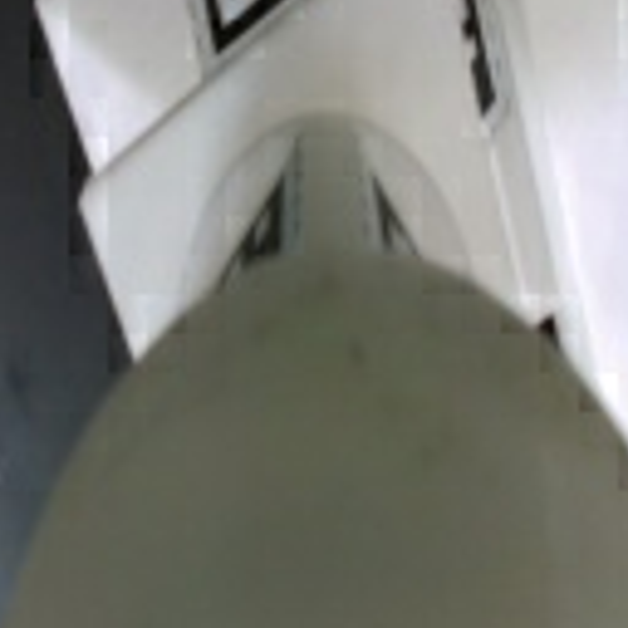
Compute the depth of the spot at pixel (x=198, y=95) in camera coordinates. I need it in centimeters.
11.7 centimeters.
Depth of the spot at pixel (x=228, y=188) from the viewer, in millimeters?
117 millimeters.
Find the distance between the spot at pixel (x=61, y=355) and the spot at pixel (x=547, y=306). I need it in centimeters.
11.6 centimeters.
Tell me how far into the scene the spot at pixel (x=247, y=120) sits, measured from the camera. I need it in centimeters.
11.7 centimeters.
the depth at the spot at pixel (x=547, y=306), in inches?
7.2 inches.
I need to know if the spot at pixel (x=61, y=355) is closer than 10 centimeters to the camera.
No.
